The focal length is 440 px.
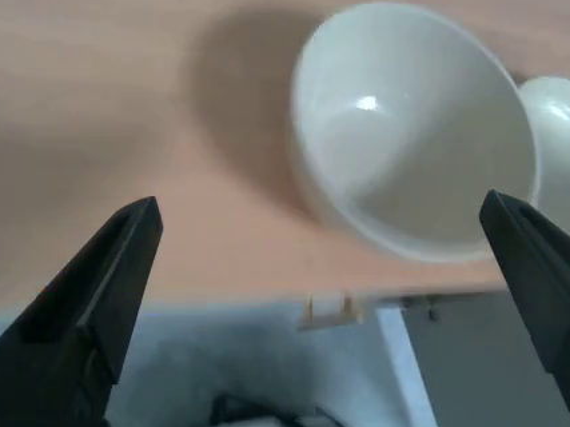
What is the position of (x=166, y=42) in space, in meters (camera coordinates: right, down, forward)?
(-0.064, -0.091, 0.235)

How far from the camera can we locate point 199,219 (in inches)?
8.25

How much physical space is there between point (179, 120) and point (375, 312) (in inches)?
37.55

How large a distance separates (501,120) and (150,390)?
86.3 centimetres

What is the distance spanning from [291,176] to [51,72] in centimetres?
12.6

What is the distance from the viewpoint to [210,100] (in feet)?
0.760

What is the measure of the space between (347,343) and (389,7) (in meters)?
0.934

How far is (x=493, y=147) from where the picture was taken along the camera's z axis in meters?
0.216

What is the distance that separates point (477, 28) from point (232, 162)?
8.62 inches

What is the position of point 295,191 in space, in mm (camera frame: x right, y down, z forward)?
(5, -12, 230)

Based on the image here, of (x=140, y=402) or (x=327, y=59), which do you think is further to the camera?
(x=140, y=402)

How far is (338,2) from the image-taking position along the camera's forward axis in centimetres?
28.4

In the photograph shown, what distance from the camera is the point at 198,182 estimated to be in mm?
215

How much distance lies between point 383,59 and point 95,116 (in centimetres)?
14.6

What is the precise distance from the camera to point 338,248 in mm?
227

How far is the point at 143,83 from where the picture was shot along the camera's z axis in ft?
0.732

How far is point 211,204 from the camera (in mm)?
214

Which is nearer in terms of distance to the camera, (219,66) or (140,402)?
(219,66)

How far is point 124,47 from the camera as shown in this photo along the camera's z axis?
227 mm

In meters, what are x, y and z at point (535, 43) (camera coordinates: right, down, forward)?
(0.192, -0.131, 0.334)

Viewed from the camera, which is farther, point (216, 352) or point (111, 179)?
point (216, 352)
